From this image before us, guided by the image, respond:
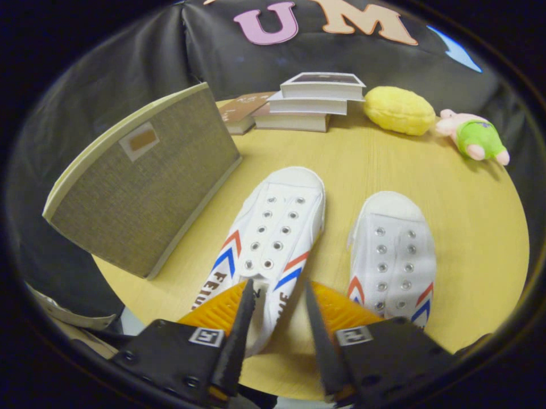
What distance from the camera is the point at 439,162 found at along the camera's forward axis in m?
0.238

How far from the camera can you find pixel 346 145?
308 mm

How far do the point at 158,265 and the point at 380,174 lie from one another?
368 millimetres

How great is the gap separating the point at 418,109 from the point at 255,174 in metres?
0.360

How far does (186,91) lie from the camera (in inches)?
7.00

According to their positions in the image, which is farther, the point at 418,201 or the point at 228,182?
the point at 228,182

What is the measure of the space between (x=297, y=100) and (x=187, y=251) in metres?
0.366

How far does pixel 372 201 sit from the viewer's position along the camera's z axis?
0.537 ft

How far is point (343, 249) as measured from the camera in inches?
7.59

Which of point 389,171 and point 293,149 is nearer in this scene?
point 389,171

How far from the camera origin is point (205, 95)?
20.6 centimetres

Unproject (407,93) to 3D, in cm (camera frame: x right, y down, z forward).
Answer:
(27.8, -27.8, 24.4)

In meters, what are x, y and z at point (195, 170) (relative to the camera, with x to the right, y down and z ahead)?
(-0.113, -0.058, 0.253)

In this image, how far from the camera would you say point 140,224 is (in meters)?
0.189

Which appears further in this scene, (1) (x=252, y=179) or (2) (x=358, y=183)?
(1) (x=252, y=179)

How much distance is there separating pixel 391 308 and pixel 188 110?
0.320 m

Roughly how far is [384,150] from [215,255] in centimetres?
33.8

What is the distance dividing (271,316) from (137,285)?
0.234 meters

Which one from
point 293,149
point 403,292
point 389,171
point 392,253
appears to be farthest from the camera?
point 293,149

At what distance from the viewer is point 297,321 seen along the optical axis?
149 mm

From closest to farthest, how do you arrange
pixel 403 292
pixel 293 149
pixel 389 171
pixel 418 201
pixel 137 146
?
1. pixel 403 292
2. pixel 137 146
3. pixel 418 201
4. pixel 389 171
5. pixel 293 149

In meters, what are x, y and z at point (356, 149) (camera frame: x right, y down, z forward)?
(0.147, -0.114, 0.295)

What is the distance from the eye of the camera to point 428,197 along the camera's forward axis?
0.669 feet
